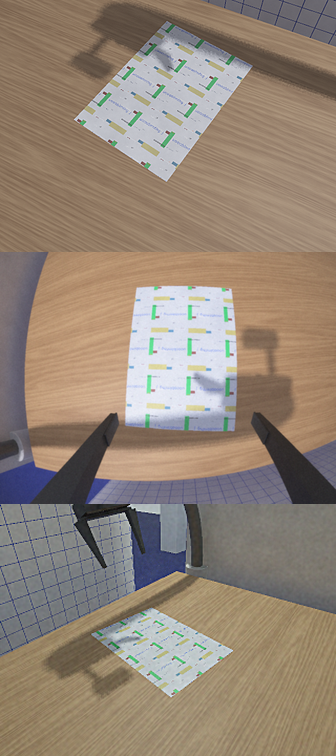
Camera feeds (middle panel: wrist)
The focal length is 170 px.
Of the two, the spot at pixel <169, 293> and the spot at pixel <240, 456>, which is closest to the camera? spot at pixel <240, 456>
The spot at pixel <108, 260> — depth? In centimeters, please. 36.4
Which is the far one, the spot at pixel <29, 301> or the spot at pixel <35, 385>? spot at pixel <29, 301>
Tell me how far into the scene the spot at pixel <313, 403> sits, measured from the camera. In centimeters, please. 28.2
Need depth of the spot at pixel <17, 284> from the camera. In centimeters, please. 36.5
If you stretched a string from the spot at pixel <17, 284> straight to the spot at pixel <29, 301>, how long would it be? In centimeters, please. 8.3
